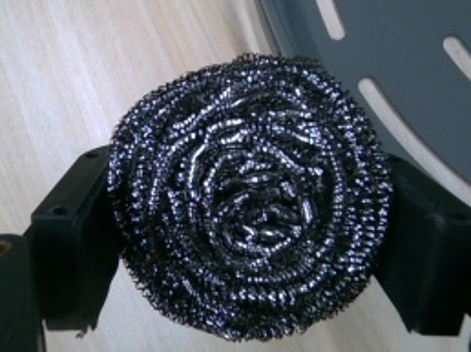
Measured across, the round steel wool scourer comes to 5 cm.
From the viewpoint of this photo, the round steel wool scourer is 6 cm away.
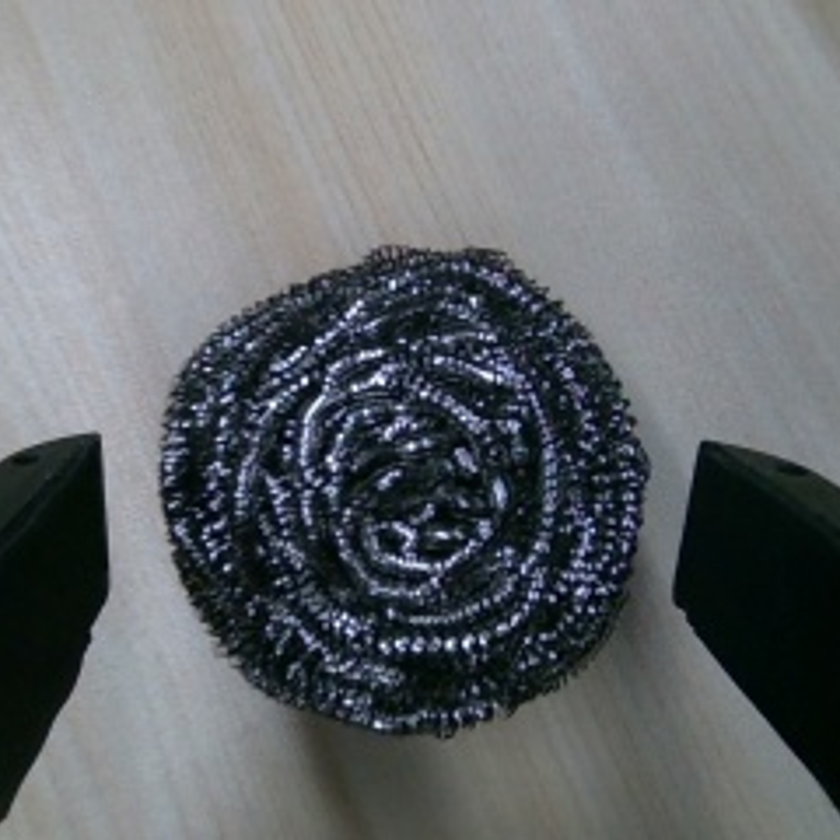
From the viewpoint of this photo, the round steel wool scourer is 8 cm away.
